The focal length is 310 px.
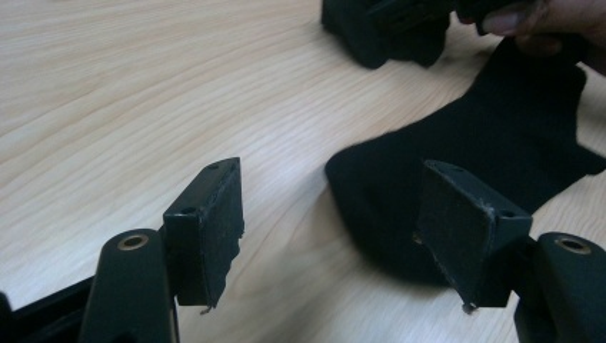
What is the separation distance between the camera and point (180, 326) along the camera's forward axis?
10.8 centimetres

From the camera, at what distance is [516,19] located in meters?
0.194

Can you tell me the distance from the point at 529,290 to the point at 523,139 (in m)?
0.171

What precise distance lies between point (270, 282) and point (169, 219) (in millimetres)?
67

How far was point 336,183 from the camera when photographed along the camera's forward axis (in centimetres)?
15.2

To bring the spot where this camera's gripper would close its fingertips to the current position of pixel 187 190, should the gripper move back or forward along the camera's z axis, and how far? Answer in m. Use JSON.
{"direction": "back", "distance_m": 0.033}

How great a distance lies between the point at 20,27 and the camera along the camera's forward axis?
0.180 m

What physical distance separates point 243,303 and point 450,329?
0.084 metres

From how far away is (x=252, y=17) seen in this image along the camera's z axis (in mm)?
228

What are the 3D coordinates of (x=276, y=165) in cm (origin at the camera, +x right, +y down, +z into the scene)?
(-1.3, -0.3, 15.6)

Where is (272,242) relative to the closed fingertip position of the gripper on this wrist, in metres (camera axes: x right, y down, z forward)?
(-0.023, 0.024, 0.020)

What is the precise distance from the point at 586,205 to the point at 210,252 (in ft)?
0.718

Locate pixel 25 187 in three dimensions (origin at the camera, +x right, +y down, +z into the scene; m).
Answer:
(-0.114, 0.007, 0.127)

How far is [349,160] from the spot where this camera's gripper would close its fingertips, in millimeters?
52

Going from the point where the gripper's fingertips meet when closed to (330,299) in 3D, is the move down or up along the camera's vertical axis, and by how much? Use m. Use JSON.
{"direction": "down", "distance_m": 0.045}

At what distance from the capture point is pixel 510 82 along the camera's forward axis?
0.740 ft

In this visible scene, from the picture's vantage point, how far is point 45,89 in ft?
0.517

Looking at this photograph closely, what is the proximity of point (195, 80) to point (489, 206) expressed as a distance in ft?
0.536

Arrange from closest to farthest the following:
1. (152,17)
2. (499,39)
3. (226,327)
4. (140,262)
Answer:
(140,262) < (226,327) < (152,17) < (499,39)

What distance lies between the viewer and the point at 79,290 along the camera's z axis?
60 mm

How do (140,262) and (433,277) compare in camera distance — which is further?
(433,277)

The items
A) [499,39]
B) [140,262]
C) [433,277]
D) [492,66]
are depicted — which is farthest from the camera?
[499,39]

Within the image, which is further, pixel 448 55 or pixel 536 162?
pixel 448 55

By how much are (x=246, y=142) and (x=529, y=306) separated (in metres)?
0.131

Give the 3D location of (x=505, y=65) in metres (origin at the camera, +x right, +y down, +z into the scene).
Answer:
(0.157, -0.082, 0.236)

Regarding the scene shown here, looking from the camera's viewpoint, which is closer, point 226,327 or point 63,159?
point 226,327

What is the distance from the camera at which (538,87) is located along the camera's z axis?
0.229 m
